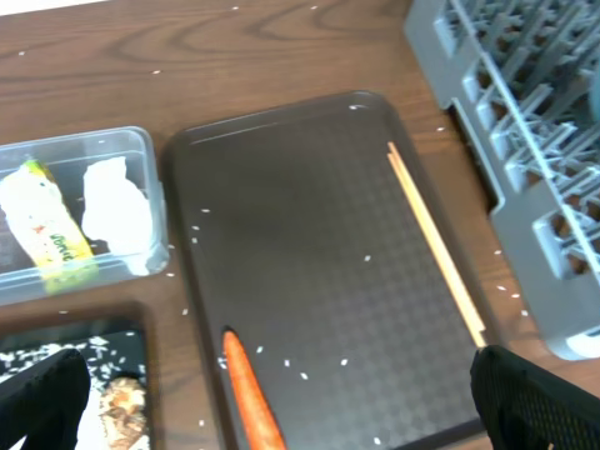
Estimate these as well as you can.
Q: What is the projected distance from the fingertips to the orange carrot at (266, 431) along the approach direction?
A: 18.2 cm
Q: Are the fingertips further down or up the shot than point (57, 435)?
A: up
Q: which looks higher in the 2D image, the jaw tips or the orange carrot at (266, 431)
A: the jaw tips
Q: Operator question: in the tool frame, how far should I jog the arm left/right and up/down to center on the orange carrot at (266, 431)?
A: 1.4 cm to the left / 26.5 cm down
